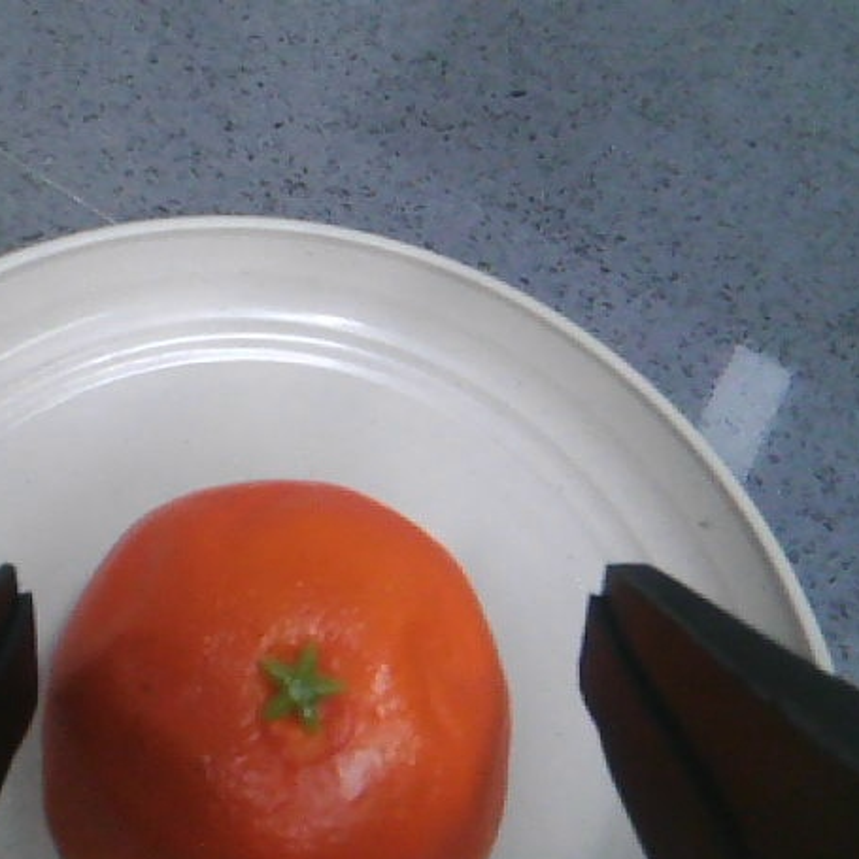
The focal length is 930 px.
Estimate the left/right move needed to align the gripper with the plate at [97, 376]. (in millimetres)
left by 42
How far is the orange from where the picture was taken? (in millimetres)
117
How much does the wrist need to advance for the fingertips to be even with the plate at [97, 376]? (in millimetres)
84
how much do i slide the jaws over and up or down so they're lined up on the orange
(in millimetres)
left by 4, then down by 3
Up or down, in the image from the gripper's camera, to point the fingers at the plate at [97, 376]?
up
